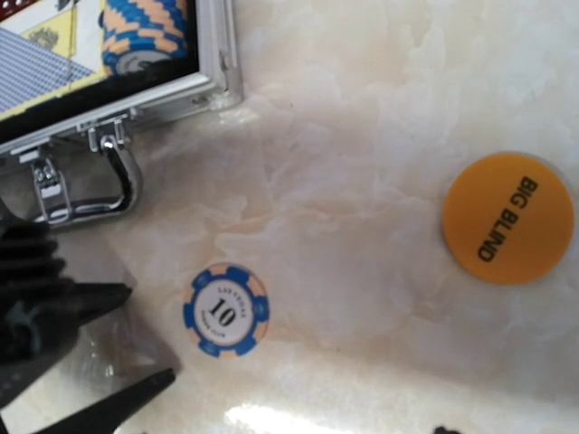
distance camera to the point at x=364, y=174:
18.2 cm
farther from lens, the orange BIG BLIND button at x=507, y=218 or the point at x=214, y=228:
The point at x=214, y=228
the point at x=510, y=20 distance to camera:
16.7 cm
distance camera to the point at x=460, y=176:
16.7 cm
depth to the point at x=319, y=363:
18.0 cm
